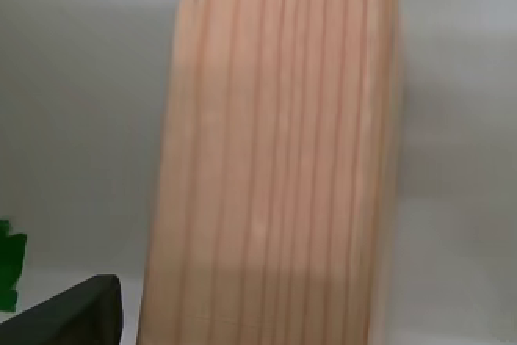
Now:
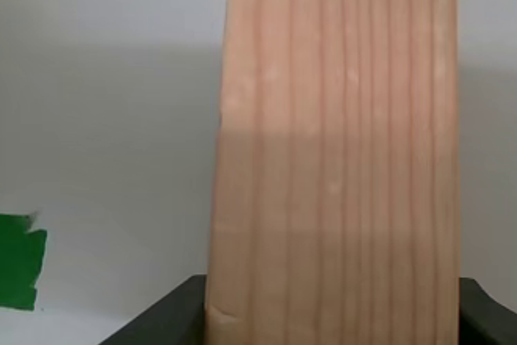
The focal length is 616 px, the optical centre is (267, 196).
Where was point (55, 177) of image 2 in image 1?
[32, 183]
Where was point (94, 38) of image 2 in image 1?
[69, 44]
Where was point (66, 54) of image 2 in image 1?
[41, 60]
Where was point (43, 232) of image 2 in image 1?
[22, 236]
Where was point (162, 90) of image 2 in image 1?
[135, 97]
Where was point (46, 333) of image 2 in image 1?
hidden
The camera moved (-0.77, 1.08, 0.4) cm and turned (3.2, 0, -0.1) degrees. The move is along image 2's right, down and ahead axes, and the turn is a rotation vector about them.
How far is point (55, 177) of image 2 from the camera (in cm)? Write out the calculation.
In image 1: (32, 183)
Lens distortion: small
Without the rotation = (32, 183) rotated by (-3.2, 0, 0.1) degrees = (32, 217)
Disparity in y = 217 - 177 = 40 px
Pixels from centre = 217 - 196 = 21 px
Depth = (focal length · move down - pixels from centre · move ahead) / disparity = (616 · 1.08 - 21 · 0.4) / 40 = (665.28 - 8.4) / 40 = 656.88 / 40 = 16.4 cm
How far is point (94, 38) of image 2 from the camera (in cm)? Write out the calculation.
In image 1: (69, 44)
Lens distortion: small
Without the rotation = (69, 44) rotated by (-3.2, 0, 0.1) degrees = (72, 80)
Disparity in y = 80 - 38 = 42 px
Pixels from centre = 80 - 196 = -116 px
Depth = (focal length · move down - pixels from centre · move ahead) / disparity = (616 · 1.08 - (-116) · 0.4) / 42 = (665.28 - (-46.4)) / 42 = 711.68 / 42 = 16.9 cm
